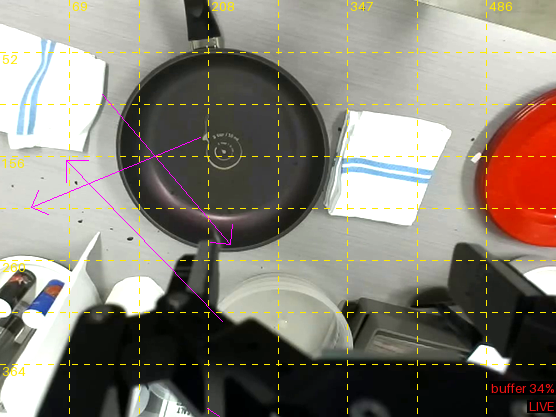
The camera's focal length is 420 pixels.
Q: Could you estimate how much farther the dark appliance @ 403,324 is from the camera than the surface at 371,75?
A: 9.3 centimetres
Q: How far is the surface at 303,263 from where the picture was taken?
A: 74.5 centimetres
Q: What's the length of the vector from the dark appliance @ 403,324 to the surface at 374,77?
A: 39.0 centimetres
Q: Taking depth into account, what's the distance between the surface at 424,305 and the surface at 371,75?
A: 40.6 centimetres
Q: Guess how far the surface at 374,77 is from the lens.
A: 61.1 centimetres
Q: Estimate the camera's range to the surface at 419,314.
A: 74.1 centimetres
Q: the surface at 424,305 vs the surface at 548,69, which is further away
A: the surface at 424,305
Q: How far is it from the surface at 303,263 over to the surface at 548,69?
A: 45.7 centimetres
